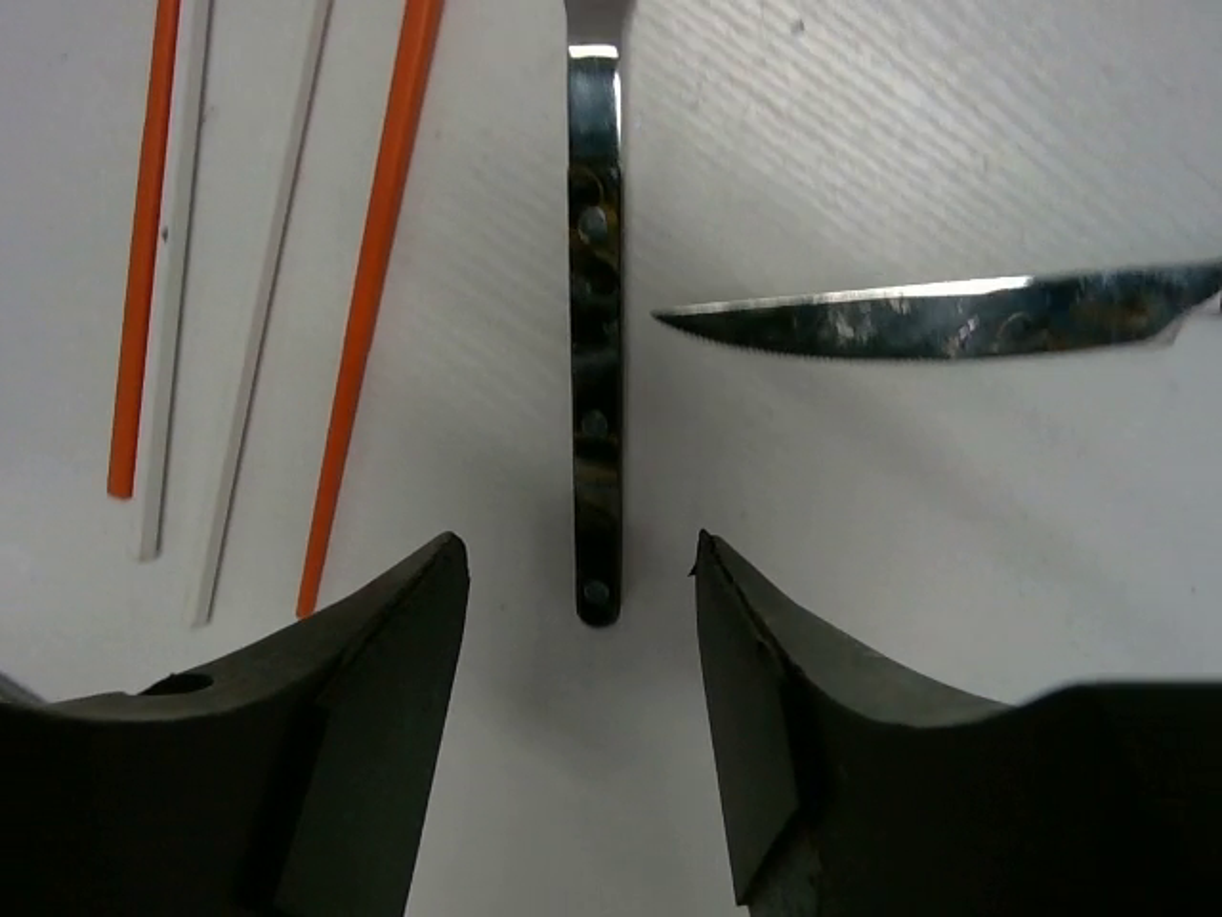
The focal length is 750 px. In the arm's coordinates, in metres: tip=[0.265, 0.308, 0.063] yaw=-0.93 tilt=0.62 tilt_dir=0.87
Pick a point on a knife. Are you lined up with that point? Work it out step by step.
Knife: pixel (1003, 316)
Where the gripper would land if it went straight down: (613, 490)
Gap right in the image ≈ 0.089 m
Gap up in the image ≈ 0.044 m
Image right, in the arm's axes = (cos(yaw), sin(yaw)) = (cos(-0.93), sin(-0.93)) = (0.598, -0.802)
Image up, in the arm's axes = (-sin(yaw), cos(yaw)) = (0.802, 0.598)
Move = gap right * image right + gap up * image up = 0.089 * (0.598, -0.802) + 0.044 * (0.802, 0.598) = (0.089, -0.045) m
Goal = tip + move = (0.265, 0.308) + (0.089, -0.045) = (0.354, 0.263) m
Distance to move = sqrt(0.089^2 + (-0.045)^2) = 0.100 m
Lined up (within 0.02 m)? 0.100 >= 0.02, so no
